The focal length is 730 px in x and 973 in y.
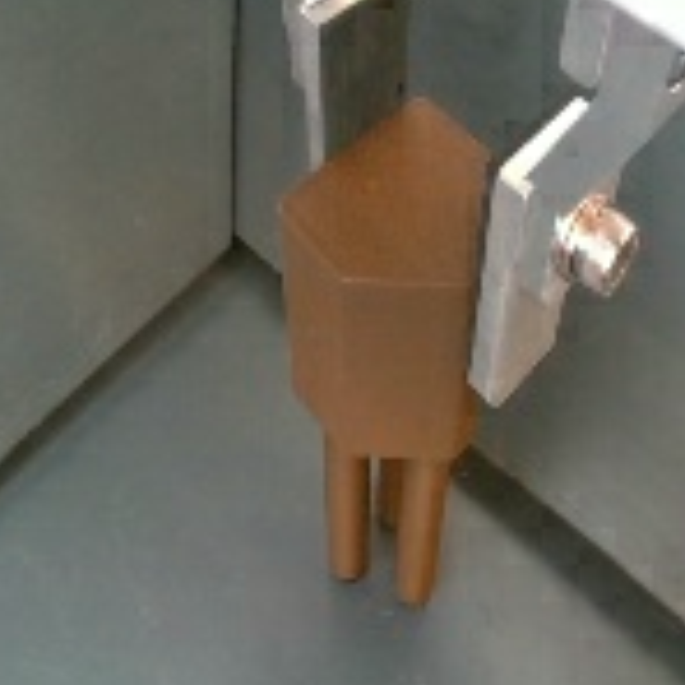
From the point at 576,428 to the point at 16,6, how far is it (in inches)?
7.76

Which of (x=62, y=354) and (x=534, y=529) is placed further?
(x=62, y=354)

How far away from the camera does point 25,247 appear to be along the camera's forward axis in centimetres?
23.5

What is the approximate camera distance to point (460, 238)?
0.466 ft

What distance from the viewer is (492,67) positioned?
227 millimetres

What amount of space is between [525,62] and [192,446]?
13.8cm

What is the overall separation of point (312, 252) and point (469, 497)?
0.352 ft

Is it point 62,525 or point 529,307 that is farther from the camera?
point 62,525

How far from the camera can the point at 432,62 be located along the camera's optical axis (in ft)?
0.783

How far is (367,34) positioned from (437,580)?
120 mm

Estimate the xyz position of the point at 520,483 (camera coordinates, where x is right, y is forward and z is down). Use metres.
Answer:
(0.057, 0.227, 0.034)

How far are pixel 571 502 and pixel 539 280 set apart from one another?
0.103 meters

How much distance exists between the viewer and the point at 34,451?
0.240 m

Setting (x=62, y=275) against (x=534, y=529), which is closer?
(x=534, y=529)

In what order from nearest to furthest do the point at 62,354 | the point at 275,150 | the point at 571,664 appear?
the point at 571,664 < the point at 62,354 < the point at 275,150

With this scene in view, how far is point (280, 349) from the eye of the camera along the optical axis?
259 millimetres

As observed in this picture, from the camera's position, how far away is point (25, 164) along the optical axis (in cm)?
23.6

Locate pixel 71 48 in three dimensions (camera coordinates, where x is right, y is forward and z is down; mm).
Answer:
(-87, 245, -71)

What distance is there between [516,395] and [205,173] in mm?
128

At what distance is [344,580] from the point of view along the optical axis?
0.210 m

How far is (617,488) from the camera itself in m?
0.199

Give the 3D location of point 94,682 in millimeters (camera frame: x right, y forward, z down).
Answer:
(-69, 199, 71)

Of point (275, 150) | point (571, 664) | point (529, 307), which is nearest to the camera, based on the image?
point (529, 307)
